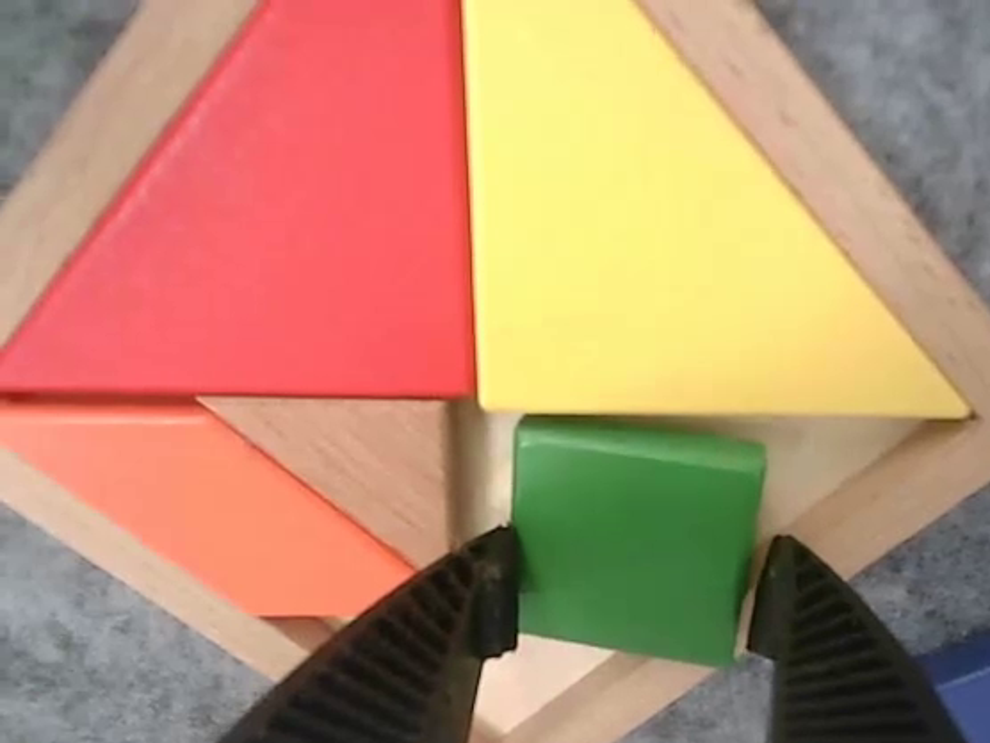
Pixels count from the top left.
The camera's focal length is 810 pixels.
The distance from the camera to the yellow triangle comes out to 0.11 m.
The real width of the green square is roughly 0.04 m.
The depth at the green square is 0.12 m.
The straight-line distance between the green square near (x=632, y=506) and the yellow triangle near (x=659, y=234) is 0.04 m.
